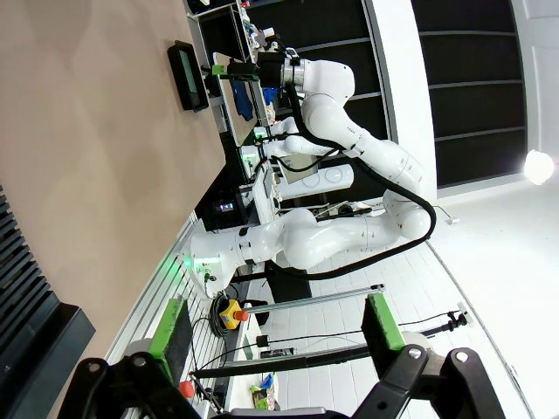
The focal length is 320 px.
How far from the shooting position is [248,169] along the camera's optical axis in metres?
2.00

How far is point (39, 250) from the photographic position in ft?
0.79

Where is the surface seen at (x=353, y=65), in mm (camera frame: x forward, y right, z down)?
(4287, 1114, -2234)

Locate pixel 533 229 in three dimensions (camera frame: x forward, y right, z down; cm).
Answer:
(338.9, 354.2, 20.6)

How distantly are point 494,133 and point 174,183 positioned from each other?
19.021 ft

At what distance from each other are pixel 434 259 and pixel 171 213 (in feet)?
12.32

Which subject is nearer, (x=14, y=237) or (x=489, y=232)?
(x=14, y=237)

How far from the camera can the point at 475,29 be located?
12.597 ft

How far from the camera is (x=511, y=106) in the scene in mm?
4312

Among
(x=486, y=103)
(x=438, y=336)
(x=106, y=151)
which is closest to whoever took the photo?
(x=106, y=151)

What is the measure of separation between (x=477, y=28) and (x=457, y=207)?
3068 mm

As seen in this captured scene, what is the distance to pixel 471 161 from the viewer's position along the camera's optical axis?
4773 millimetres

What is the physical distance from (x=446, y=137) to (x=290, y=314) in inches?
147.57

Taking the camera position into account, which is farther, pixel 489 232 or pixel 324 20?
pixel 324 20

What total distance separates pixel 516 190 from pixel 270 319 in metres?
4.65

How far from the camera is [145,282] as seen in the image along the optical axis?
0.42 metres

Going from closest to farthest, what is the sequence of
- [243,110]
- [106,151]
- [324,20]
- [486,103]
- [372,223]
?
[106,151], [372,223], [243,110], [324,20], [486,103]

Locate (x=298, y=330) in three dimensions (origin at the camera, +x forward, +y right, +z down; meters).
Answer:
(3.238, 0.209, 1.245)

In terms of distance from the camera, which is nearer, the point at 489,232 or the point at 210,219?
the point at 210,219

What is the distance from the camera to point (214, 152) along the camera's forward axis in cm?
90.2

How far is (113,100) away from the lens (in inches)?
16.18

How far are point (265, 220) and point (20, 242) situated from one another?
204.6 centimetres

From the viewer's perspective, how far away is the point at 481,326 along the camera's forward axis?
239.0 cm
